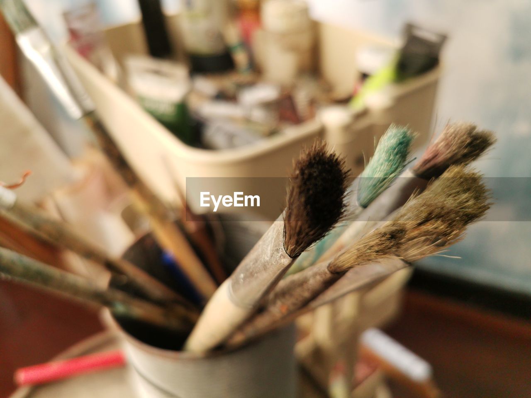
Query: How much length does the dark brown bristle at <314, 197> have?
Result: 37 mm
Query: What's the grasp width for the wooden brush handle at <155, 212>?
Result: 10 mm
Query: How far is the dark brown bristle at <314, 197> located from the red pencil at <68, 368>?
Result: 265 mm
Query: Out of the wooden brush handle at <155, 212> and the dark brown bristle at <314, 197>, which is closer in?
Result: The dark brown bristle
